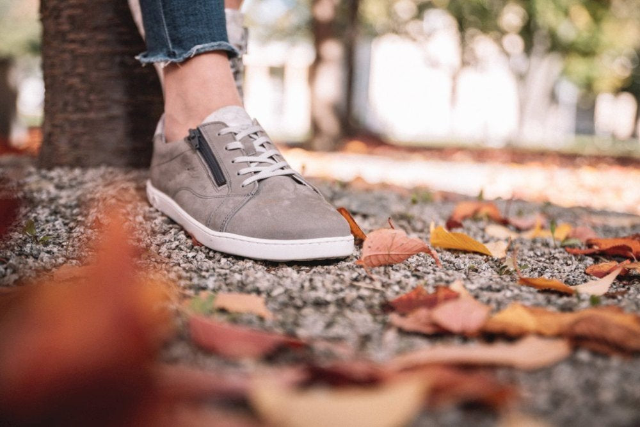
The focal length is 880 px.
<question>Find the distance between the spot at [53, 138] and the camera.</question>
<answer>around 122.3cm</answer>
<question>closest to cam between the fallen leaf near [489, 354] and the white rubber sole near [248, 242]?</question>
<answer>the fallen leaf</answer>
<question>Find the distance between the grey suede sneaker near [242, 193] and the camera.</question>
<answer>around 87.6cm</answer>
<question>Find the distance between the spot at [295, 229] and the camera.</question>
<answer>around 83.8cm</answer>
